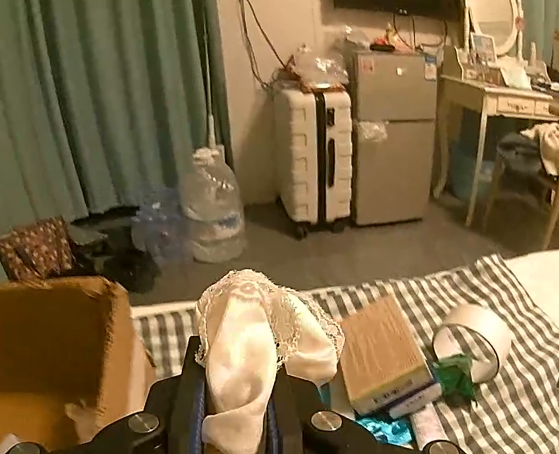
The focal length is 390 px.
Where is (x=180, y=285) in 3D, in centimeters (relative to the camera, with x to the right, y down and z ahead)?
(-37.8, 22.4, 145.5)

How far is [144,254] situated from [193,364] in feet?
4.949

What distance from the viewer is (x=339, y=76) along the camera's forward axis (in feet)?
4.935

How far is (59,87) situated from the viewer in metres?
1.617

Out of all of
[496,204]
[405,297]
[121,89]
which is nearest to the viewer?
[405,297]

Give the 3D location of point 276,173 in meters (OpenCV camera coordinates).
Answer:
(-0.011, -0.277, 2.006)

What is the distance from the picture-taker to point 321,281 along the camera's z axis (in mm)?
1464

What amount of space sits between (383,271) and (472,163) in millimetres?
817

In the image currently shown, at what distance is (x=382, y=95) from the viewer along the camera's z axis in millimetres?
1514

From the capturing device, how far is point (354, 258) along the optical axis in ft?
5.251

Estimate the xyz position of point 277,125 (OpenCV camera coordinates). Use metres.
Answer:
(-0.002, -0.458, 1.729)

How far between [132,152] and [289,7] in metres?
1.078

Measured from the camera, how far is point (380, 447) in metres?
0.067

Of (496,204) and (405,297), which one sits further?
(496,204)

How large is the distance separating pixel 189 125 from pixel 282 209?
634 millimetres

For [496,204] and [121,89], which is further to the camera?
[496,204]

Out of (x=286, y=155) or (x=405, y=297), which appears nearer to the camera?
(x=405, y=297)

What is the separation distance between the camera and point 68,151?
1.743 m

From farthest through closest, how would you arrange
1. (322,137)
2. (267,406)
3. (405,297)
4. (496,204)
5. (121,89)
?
(496,204)
(121,89)
(322,137)
(405,297)
(267,406)

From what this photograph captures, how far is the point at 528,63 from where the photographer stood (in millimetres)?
1769

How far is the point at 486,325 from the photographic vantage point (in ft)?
1.015

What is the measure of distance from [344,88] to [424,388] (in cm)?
144.5

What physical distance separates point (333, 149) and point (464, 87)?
766mm
